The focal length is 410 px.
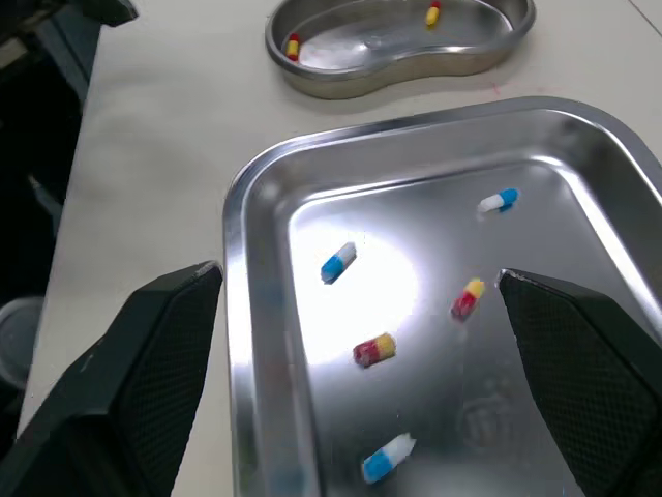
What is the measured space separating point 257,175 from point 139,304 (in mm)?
148

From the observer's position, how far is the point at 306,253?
212 mm

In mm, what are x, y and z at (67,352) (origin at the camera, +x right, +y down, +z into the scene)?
(-131, 51, 198)

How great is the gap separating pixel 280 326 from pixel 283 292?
0.060 ft

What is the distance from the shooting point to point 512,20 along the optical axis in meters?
0.27

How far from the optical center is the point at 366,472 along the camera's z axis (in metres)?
0.16

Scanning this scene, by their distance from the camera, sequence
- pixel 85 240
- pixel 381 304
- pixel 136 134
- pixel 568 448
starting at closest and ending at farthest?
pixel 568 448, pixel 381 304, pixel 85 240, pixel 136 134

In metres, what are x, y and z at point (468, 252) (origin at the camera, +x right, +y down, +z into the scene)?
(0.070, 0.001, 0.207)

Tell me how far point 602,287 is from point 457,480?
0.11m

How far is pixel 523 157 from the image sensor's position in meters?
0.22

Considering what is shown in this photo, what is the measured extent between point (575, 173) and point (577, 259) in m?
0.05

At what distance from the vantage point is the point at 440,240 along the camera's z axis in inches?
8.30

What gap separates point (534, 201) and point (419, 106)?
95mm

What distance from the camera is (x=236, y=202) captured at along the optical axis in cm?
20.5

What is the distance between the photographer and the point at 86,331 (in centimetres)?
20.3

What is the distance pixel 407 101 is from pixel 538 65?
0.10 meters

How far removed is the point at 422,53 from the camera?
24.6cm

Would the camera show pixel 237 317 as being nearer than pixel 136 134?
Yes

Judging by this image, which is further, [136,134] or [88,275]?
[136,134]

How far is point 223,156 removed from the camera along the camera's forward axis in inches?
9.86

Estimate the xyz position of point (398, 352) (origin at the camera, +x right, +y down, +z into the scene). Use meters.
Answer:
(0.031, 0.047, 0.185)

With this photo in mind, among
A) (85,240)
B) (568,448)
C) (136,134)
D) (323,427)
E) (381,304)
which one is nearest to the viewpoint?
(568,448)

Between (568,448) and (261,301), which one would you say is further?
(261,301)
